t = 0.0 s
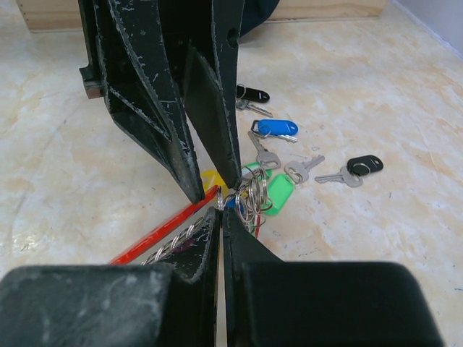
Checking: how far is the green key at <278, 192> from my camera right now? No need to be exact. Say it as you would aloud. Twenty-seven centimetres
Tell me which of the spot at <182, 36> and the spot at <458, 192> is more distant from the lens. The spot at <458, 192>
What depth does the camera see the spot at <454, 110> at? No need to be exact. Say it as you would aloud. Forty-one centimetres
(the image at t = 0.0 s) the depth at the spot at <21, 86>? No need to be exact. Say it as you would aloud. Twenty-nine centimetres
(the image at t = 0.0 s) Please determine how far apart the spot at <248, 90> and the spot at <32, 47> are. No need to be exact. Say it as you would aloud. Twenty-five centimetres
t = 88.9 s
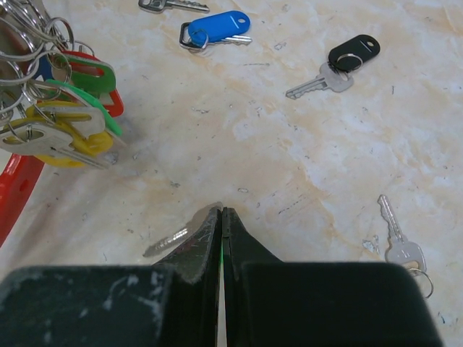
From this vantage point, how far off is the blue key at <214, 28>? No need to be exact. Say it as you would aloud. Twenty-one centimetres
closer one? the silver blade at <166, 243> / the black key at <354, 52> The silver blade
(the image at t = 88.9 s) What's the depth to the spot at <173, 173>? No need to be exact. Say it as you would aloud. Eighteen centimetres
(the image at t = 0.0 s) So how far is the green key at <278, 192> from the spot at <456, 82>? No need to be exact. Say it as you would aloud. Forty-one centimetres
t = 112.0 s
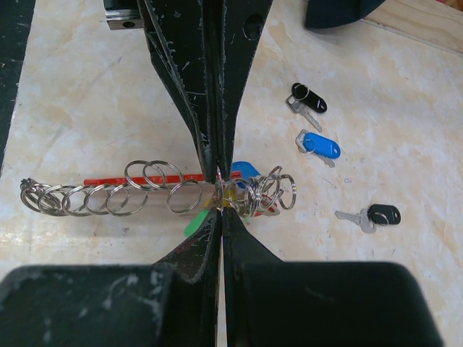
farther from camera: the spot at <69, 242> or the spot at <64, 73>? The spot at <64, 73>
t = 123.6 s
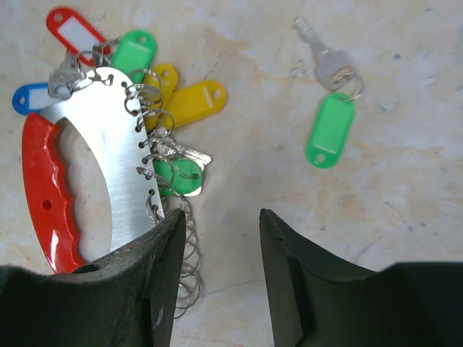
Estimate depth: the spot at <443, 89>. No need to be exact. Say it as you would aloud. Eighteen centimetres
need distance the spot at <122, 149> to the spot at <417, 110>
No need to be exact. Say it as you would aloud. Nineteen centimetres
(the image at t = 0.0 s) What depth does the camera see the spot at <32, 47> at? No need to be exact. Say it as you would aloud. Thirty-two centimetres
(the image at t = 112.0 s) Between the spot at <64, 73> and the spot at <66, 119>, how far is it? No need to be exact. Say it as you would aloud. Four centimetres
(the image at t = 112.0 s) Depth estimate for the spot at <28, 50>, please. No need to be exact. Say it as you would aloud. Twenty-three centimetres
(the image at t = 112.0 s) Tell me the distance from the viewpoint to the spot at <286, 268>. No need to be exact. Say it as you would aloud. Three centimetres
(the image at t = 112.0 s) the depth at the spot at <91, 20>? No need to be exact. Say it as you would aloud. Twenty-five centimetres
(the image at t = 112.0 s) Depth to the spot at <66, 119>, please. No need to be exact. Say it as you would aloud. Twenty-two centimetres
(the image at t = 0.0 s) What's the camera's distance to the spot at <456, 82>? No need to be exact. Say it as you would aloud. Forty-five centimetres
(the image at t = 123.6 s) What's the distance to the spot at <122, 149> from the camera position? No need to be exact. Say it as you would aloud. Eighteen centimetres
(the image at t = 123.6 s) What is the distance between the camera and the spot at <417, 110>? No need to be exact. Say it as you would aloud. Eighteen centimetres
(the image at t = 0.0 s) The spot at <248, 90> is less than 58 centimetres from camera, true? Yes
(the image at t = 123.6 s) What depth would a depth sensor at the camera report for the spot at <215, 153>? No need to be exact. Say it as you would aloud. Nineteen centimetres
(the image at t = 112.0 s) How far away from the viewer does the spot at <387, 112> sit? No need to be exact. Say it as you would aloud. Thirty-seven centimetres
